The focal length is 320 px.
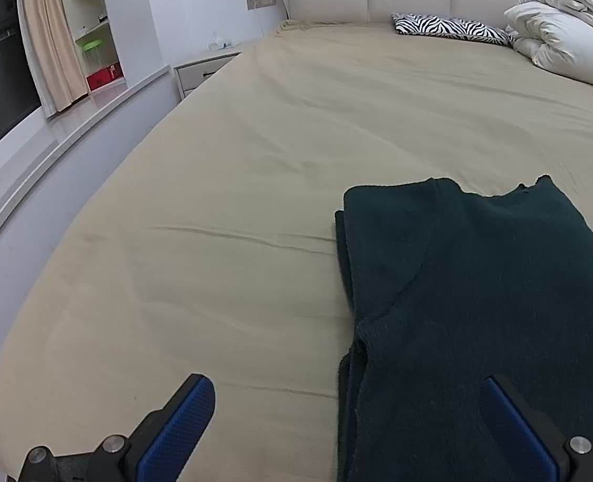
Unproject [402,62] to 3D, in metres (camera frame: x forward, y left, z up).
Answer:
(0.716, -0.253, 0.476)

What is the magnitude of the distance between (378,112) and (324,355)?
15.49 inches

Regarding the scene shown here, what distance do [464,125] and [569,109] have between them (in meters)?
0.384

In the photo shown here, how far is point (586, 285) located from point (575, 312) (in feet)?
0.112

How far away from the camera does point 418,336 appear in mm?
183

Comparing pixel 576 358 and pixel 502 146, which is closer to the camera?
pixel 576 358

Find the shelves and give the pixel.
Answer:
(93, 23)

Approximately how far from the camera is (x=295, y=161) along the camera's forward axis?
0.389 metres

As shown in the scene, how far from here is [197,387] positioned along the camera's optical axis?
0.097 m

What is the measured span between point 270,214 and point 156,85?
1.822 m

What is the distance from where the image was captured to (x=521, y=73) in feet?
2.291

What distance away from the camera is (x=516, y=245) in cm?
21.7

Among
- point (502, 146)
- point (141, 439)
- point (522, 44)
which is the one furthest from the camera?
point (522, 44)

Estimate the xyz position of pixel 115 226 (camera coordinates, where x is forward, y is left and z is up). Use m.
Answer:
(0.366, 0.232, 0.026)

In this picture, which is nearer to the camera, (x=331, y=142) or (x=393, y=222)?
(x=393, y=222)

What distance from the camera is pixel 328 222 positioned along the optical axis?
30.5cm

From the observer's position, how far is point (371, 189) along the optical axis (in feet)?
0.953

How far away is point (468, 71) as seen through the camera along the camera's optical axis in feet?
2.155
